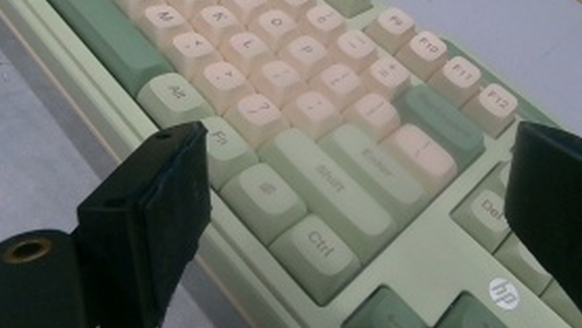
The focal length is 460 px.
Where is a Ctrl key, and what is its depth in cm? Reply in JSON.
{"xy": [309, 249], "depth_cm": 13.0}
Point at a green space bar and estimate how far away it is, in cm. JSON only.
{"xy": [115, 40], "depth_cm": 16.2}
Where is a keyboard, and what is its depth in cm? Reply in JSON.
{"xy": [180, 7], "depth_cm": 18.5}
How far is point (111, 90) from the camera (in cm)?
15.6
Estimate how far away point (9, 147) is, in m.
0.154
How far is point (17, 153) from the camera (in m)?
0.153
